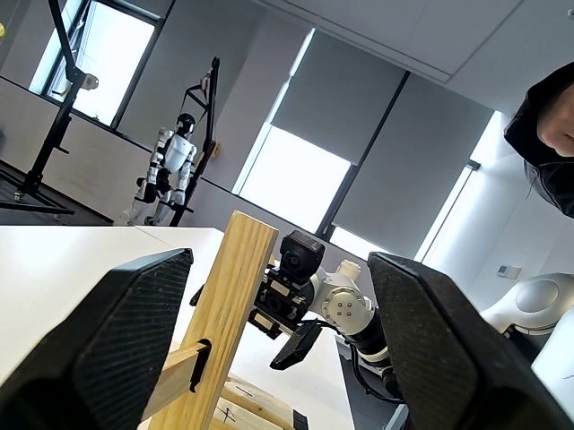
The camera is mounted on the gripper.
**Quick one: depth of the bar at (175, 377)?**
Approx. 6.3 in.

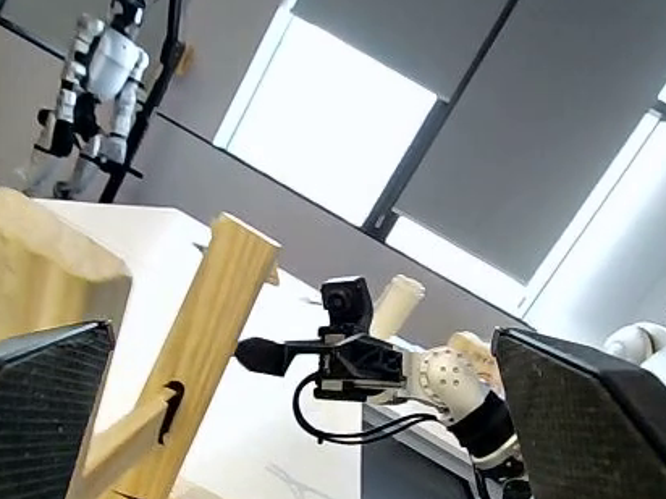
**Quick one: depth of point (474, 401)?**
Approx. 17.8 in.

